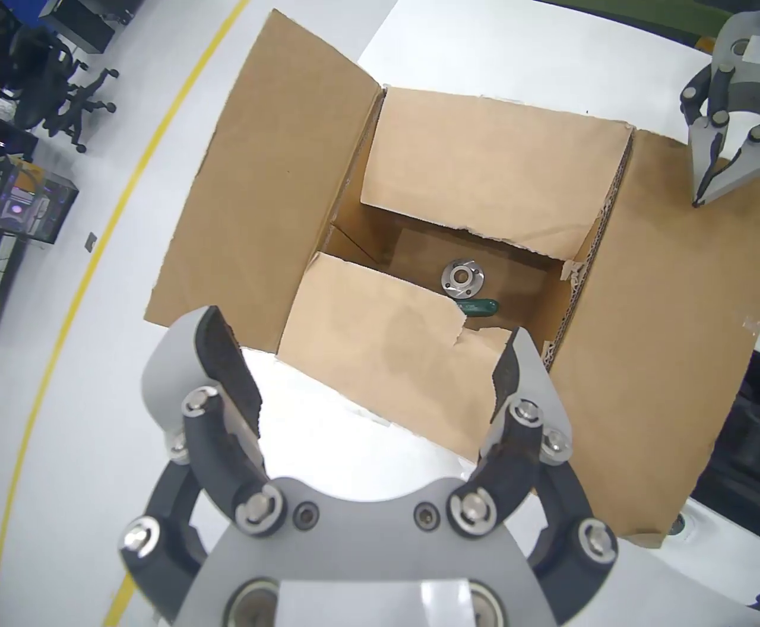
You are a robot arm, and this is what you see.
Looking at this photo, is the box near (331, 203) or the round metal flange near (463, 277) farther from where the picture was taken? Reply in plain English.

Of the two, the box near (331, 203) and the round metal flange near (463, 277), the farther is the round metal flange.

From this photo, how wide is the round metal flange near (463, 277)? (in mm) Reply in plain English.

From the image, the width of the round metal flange near (463, 277) is estimated at 57 millimetres.

